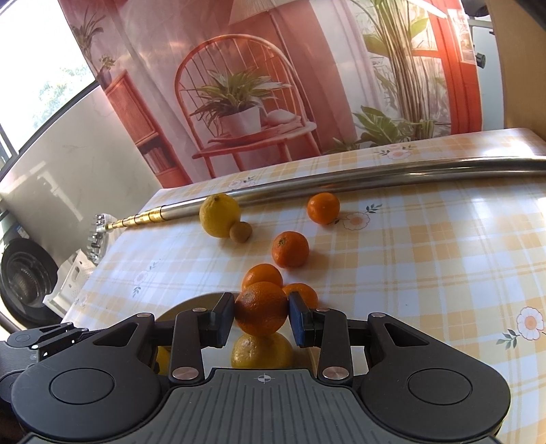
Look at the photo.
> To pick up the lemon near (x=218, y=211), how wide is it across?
roughly 0.048 m
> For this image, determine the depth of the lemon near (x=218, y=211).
roughly 0.317 m
